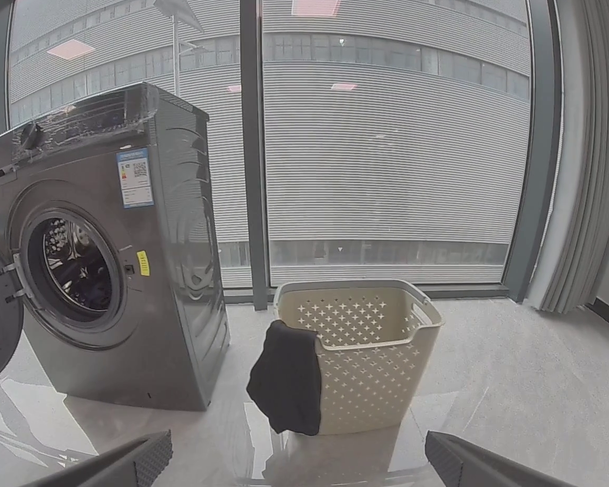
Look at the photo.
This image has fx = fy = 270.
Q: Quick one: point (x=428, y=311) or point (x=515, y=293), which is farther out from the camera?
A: point (x=515, y=293)
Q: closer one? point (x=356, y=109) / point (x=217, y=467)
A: point (x=217, y=467)
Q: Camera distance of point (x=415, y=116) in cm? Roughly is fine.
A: roughly 121 cm
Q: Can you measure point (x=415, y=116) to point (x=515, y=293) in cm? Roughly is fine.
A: roughly 114 cm
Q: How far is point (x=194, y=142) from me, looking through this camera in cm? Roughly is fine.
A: roughly 70 cm
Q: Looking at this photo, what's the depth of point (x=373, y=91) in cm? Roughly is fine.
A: roughly 117 cm
